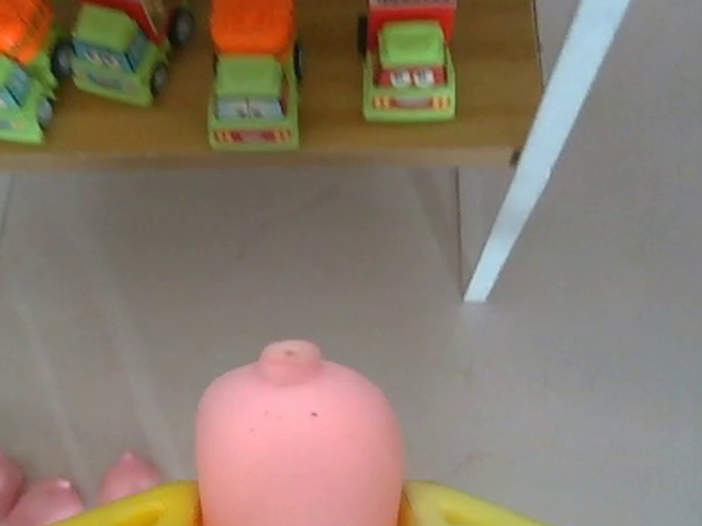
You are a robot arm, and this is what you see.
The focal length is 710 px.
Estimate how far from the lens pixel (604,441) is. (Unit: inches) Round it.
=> Its depth is about 14 in.
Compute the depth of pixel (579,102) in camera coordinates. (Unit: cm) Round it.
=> The depth is 20 cm.
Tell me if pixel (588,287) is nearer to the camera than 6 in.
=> No.
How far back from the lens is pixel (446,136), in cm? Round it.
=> Looks like 24 cm.
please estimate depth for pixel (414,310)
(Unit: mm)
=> I'd say 384 mm.
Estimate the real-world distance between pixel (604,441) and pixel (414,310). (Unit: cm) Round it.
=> Somewhere around 11 cm.
